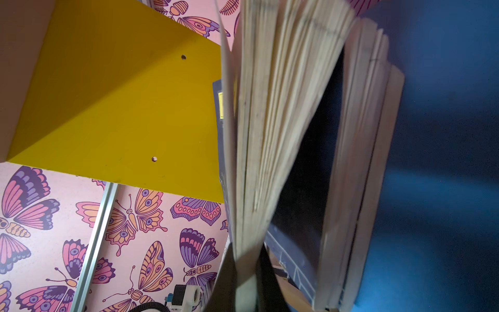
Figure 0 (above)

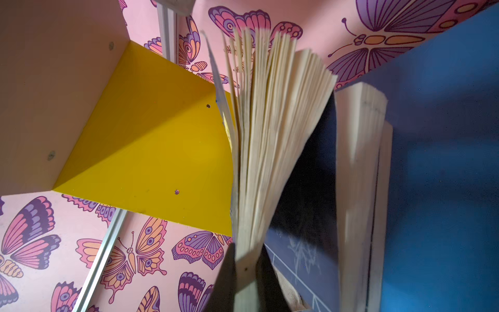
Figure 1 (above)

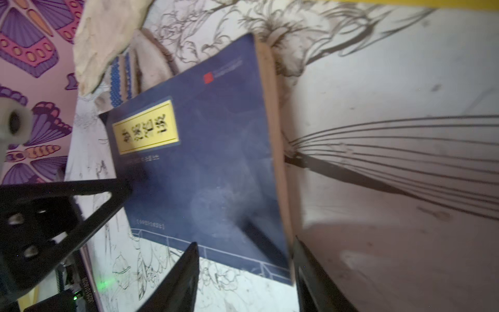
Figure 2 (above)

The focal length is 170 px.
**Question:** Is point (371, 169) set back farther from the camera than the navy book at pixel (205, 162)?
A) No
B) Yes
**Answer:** A

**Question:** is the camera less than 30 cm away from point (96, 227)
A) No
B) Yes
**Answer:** B

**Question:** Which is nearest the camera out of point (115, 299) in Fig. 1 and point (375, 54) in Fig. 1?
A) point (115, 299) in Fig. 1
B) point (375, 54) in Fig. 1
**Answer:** B

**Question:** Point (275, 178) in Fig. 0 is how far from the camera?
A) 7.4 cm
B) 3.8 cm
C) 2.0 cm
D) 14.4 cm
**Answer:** A

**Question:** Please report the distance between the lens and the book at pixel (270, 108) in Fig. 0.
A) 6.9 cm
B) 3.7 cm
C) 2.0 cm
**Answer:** A

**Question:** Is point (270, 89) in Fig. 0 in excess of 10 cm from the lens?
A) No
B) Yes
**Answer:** A

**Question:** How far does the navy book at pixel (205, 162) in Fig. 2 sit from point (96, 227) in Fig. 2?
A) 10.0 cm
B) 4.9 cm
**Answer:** A

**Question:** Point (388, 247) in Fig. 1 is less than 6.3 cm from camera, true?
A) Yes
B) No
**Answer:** B

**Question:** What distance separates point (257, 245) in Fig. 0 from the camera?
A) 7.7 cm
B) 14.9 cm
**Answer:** A

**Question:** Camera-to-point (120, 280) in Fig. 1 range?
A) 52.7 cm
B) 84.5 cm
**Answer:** A

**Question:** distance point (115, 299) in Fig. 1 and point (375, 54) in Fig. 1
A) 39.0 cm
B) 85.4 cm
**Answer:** B

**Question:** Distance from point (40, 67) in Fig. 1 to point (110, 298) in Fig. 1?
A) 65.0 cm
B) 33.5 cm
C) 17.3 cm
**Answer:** A

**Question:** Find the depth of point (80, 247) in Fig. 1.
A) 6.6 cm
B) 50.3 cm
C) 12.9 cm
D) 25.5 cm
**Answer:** B

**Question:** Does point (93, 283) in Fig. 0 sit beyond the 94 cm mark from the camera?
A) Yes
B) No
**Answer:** B

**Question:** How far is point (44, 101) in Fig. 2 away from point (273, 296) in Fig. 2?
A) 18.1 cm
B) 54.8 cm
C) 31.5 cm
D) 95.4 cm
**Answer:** B

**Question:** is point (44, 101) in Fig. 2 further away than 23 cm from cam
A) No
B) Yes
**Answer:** B

